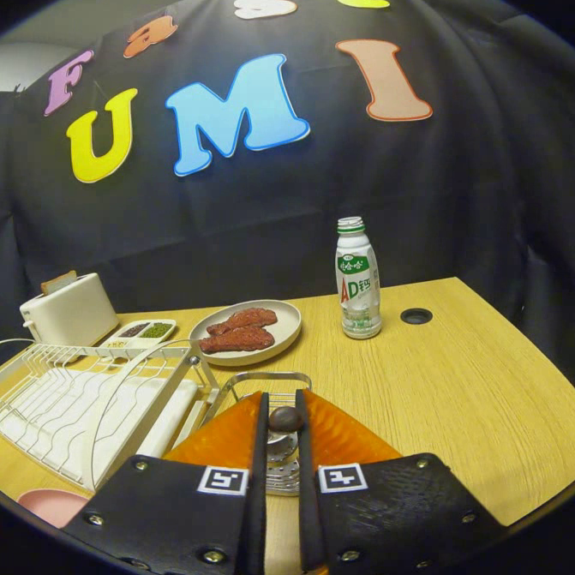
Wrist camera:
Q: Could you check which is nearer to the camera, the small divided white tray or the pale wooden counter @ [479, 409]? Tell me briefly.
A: That's the pale wooden counter.
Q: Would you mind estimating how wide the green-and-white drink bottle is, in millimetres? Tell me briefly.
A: About 59 millimeters.
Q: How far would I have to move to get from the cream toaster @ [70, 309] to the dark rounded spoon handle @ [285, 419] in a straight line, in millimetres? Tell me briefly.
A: ~595 millimeters
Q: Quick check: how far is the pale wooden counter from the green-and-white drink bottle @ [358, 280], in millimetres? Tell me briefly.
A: Roughly 241 millimeters in a straight line.
